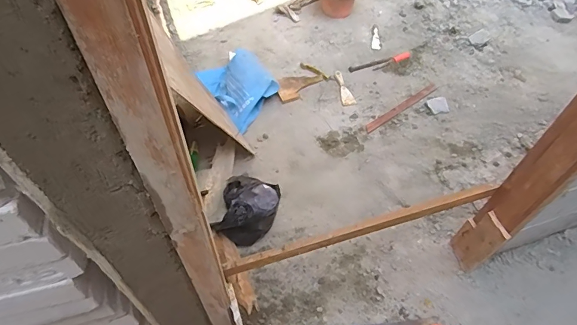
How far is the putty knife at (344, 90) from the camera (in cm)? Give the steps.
Opposite edges: (335, 71), (353, 104)
True size across the line of sight ≈ 17.9 cm
Size in pixels = √((353 − 335)² + (104 − 71)²) = 38 px
Focal length ≈ 390 px
Depth = focal length × true size ÷ size in pixels = 390 × 17.9 ÷ 38 = 183.7 cm
